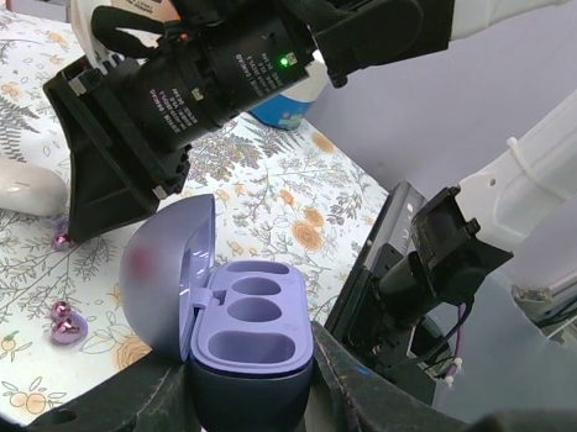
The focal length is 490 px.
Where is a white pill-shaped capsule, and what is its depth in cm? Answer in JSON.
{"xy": [3, 183], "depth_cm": 33.9}
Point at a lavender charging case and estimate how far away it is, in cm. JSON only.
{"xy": [234, 319], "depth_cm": 11.2}
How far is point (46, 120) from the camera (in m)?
0.430
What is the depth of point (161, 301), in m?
0.104
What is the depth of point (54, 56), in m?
0.489
